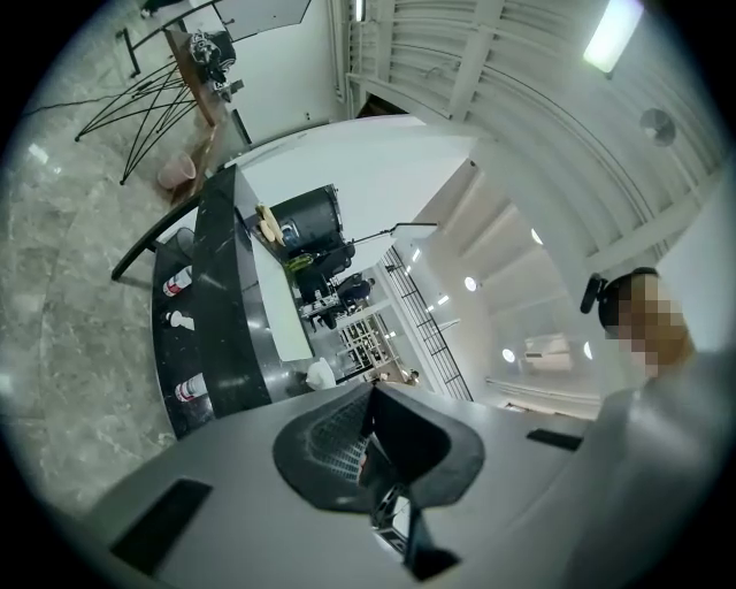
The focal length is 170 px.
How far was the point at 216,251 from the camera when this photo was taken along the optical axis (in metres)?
0.347

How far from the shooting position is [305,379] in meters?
0.466

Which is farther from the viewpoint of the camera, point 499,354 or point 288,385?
point 499,354

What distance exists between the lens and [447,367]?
6078 millimetres

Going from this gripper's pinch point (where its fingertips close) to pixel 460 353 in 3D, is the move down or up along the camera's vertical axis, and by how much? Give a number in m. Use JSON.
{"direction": "down", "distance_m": 2.252}

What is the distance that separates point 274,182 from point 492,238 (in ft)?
21.895

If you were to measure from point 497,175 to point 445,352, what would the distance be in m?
6.335

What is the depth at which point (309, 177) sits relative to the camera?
3.490 feet

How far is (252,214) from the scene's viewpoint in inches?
20.16

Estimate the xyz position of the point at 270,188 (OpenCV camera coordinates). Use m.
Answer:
(-0.699, -0.758, 1.002)

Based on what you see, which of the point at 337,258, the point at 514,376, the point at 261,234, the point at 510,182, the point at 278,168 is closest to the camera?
the point at 261,234

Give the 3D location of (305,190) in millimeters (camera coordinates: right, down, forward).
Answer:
(-482, -781, 1120)

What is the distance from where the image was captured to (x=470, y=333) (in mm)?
6502

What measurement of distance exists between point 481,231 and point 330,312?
6.243 m

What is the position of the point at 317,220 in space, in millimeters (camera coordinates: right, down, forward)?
(-519, -749, 1592)

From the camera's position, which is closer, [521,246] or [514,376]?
[521,246]

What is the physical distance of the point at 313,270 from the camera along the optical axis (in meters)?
1.916

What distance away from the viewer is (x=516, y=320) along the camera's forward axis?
5.274 metres

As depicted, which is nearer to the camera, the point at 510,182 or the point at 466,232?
the point at 510,182

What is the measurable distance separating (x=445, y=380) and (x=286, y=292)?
6886 millimetres

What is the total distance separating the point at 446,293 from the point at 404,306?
202.9 centimetres

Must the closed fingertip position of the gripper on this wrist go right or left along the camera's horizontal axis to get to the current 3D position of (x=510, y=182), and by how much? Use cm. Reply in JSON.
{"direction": "right", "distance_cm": 123.2}

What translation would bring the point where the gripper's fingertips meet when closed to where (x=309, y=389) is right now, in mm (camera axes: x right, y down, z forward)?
(-187, 224, 352)

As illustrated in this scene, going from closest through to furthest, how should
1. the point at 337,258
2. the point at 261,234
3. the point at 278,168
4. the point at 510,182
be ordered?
the point at 261,234 < the point at 278,168 < the point at 510,182 < the point at 337,258

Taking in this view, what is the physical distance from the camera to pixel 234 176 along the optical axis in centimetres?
43.3

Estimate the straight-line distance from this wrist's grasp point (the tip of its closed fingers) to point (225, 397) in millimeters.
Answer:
361

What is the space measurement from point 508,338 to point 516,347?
21.44 inches
